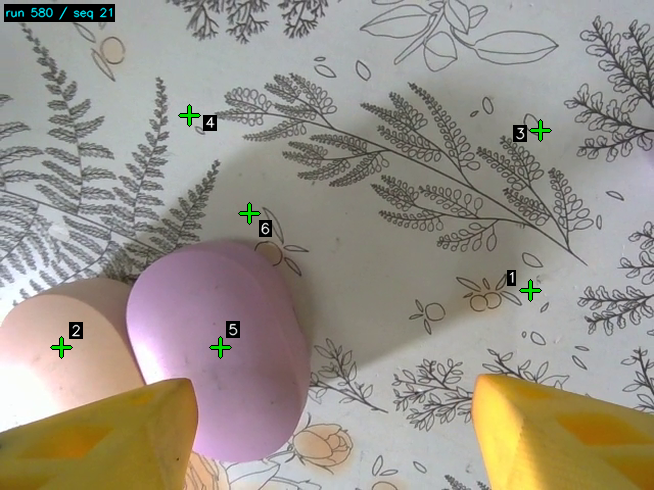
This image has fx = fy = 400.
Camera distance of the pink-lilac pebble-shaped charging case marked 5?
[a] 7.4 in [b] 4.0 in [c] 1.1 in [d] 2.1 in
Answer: [b]
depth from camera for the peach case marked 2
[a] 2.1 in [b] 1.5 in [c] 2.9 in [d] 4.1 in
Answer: [d]
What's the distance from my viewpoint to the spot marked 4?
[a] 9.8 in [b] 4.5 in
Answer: [b]
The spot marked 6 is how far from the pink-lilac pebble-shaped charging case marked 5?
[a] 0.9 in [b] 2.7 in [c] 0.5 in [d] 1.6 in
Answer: [d]
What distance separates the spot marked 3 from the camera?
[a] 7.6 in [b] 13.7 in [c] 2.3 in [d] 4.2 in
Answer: [d]
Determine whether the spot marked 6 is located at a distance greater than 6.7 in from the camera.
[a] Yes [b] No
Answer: [b]
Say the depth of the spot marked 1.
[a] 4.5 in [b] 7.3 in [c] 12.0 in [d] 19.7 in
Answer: [a]
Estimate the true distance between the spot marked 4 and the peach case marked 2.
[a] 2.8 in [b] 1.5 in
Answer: [a]
